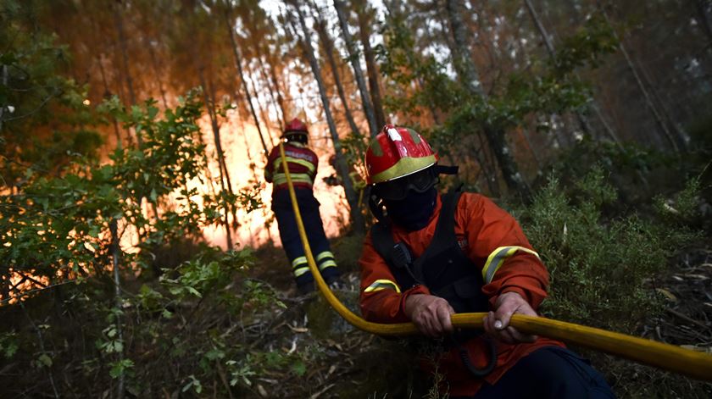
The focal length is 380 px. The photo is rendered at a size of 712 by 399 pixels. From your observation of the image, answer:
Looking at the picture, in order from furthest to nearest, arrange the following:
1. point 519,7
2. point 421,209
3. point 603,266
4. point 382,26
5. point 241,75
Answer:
point 519,7 → point 241,75 → point 382,26 → point 603,266 → point 421,209

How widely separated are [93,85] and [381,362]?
41.7 ft

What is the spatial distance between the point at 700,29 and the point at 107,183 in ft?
73.5

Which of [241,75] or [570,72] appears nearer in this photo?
[570,72]

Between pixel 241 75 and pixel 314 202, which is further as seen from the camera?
pixel 241 75

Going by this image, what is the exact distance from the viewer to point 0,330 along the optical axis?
8.58 ft

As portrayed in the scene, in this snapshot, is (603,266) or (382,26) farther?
(382,26)

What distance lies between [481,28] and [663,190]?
373 inches

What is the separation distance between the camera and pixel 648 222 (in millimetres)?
3209

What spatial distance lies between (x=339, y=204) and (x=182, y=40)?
795cm

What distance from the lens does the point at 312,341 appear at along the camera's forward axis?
3877 millimetres

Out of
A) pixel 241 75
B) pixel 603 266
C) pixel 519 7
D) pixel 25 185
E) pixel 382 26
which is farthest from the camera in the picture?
pixel 519 7

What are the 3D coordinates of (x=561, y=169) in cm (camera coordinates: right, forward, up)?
(311, 568, 45)

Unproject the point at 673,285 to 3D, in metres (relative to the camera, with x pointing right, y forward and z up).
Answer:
(2.49, 2.94, -0.68)

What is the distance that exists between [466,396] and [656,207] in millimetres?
2254

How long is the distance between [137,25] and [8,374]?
40.3ft

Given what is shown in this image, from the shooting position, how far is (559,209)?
3.20 metres

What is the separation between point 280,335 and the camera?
4.12 m

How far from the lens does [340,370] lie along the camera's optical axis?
3305 mm

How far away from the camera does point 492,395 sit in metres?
1.77

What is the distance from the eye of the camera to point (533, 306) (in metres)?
1.64

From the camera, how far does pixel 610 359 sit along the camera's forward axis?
2.23 m

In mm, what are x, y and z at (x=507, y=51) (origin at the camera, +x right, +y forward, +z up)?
(6107, 15148, 5988)
